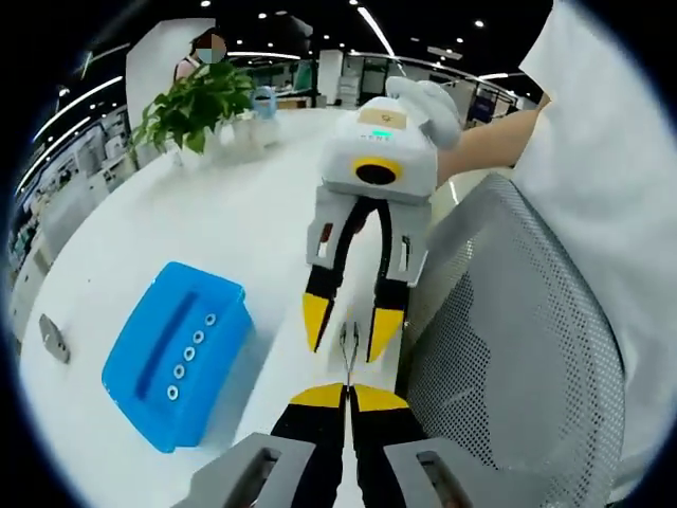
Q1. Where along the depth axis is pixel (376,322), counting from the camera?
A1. I'd say 16 cm.

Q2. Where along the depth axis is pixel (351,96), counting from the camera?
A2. I'd say 400 cm.

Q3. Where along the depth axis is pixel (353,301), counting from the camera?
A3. I'd say 25 cm.

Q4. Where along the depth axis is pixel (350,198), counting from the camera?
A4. I'd say 16 cm.

